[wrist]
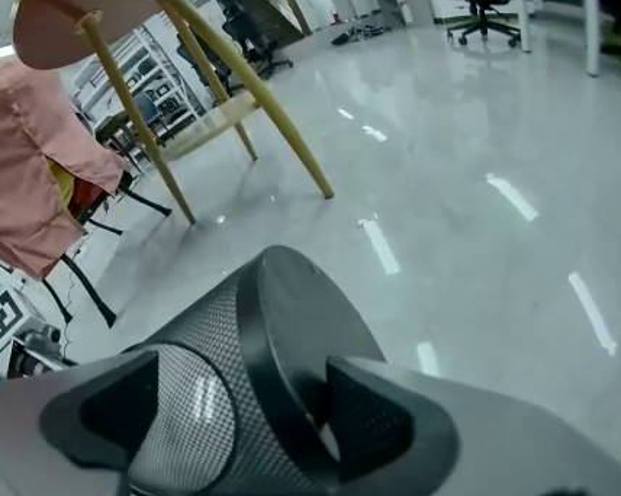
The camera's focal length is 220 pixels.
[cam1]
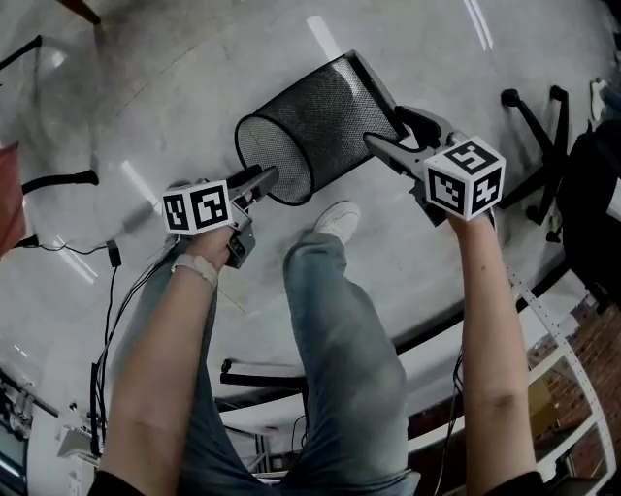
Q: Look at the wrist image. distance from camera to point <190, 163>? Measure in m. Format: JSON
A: {"answer_m": 1.288}
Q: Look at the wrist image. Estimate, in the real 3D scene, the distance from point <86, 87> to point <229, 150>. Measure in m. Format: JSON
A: {"answer_m": 3.814}
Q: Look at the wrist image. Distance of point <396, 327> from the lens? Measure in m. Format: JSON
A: {"answer_m": 0.339}
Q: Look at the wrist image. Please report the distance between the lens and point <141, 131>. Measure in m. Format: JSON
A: {"answer_m": 0.454}
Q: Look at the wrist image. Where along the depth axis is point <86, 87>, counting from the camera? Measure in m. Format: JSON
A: {"answer_m": 1.898}
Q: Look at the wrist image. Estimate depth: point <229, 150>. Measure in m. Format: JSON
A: {"answer_m": 1.121}
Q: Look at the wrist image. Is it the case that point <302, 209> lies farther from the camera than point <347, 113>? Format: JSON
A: {"answer": false}
